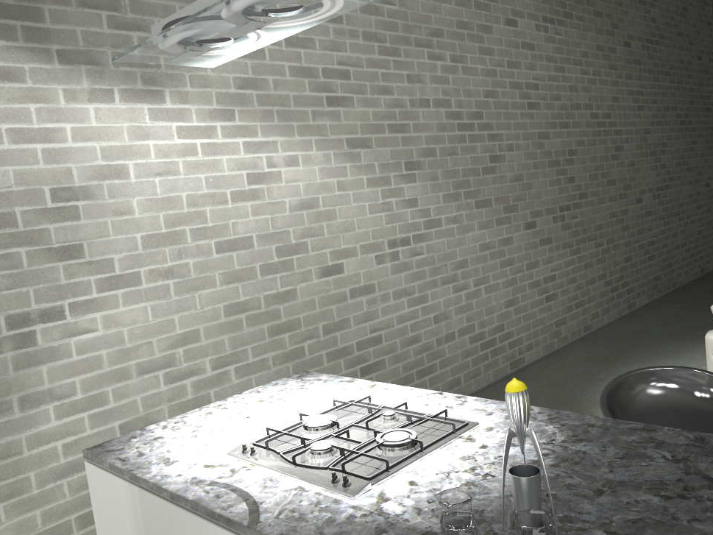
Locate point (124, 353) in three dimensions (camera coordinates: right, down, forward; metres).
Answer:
(-1.11, 0.41, 3.13)

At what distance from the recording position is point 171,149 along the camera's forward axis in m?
3.32

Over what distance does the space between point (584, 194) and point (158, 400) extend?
4834 mm

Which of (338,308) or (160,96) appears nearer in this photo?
(160,96)

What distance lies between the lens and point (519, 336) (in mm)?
5647

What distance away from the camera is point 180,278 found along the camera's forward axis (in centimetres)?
335

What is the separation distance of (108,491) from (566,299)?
5153mm

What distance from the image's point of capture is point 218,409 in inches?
88.0

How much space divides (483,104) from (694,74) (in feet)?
17.1

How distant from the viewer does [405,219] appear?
15.1 ft

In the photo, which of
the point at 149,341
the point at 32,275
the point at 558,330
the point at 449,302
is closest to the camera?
the point at 32,275

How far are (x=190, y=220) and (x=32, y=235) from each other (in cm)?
78

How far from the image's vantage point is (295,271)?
3885mm

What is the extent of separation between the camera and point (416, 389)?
218 cm

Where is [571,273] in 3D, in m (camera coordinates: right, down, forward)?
(2.08, 0.06, 6.32)

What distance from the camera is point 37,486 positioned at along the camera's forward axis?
285 cm

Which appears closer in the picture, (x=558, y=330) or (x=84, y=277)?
(x=84, y=277)

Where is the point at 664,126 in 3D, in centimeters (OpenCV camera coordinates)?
(381, -175, 806)

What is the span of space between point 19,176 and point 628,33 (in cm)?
677

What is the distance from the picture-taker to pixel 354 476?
1545 mm

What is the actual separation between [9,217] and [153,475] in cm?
161

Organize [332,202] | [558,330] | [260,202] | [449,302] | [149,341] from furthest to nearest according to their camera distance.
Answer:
[558,330] → [449,302] → [332,202] → [260,202] → [149,341]

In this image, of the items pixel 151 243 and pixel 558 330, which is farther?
pixel 558 330
